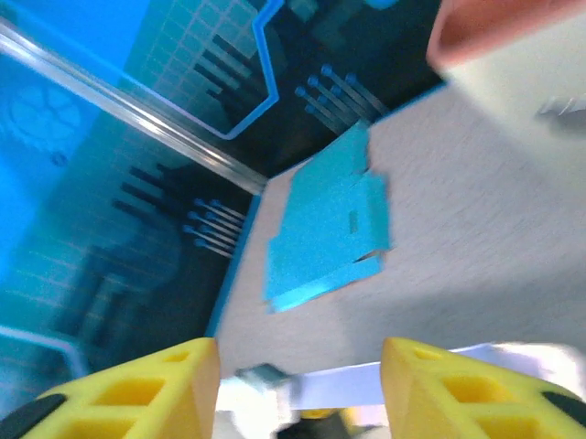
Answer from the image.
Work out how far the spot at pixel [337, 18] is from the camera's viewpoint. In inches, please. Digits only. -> 20.3
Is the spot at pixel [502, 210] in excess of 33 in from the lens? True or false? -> false
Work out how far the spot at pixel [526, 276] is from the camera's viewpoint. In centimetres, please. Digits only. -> 32.2
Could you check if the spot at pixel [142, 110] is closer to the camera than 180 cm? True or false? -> true
